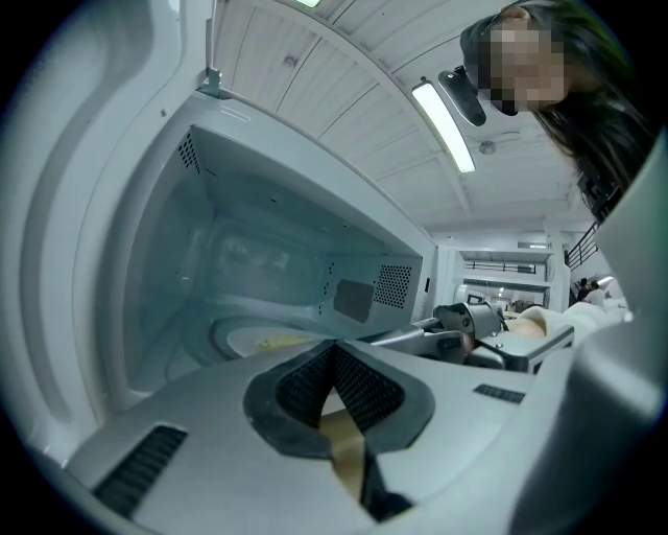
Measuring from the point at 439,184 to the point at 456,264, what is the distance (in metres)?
2.998

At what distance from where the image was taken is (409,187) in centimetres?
267.4

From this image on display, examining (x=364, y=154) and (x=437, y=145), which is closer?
(x=437, y=145)

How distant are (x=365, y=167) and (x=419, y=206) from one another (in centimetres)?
153.0

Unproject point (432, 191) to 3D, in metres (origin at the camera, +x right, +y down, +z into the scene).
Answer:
(1.851, -1.387, 2.537)

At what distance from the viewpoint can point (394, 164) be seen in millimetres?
2244

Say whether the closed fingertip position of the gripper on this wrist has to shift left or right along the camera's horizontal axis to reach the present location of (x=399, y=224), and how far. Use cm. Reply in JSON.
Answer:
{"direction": "right", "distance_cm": 6.6}

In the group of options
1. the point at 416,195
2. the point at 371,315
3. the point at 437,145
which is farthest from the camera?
the point at 416,195

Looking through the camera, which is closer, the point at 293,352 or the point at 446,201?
the point at 293,352

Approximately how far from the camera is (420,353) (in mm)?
110

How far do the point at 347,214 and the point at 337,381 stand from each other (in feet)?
0.456

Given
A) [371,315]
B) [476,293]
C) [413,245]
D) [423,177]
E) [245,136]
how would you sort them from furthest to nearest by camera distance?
[423,177] → [476,293] → [371,315] → [413,245] → [245,136]

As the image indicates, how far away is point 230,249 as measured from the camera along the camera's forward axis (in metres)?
0.298

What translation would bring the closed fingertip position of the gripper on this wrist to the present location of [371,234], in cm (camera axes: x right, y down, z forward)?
(3.6, -9.0, 7.4)

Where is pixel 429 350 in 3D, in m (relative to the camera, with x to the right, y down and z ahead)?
(0.078, 0.070, 0.108)

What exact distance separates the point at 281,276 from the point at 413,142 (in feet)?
8.181

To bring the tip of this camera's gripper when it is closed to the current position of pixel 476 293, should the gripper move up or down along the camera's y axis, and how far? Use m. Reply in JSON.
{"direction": "down", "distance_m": 0.373}

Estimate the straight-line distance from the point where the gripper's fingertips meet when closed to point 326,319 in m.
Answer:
0.267

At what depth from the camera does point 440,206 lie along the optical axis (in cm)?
284.8

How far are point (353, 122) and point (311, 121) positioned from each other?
606mm

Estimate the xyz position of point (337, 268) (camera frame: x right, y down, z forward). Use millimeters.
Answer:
(8, 7, 378)

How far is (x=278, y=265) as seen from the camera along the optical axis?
1.189 feet

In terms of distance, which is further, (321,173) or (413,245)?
(413,245)

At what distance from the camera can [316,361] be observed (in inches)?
3.27

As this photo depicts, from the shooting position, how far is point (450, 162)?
5.361 ft

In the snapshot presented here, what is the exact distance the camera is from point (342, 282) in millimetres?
351

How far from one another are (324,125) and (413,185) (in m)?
1.865
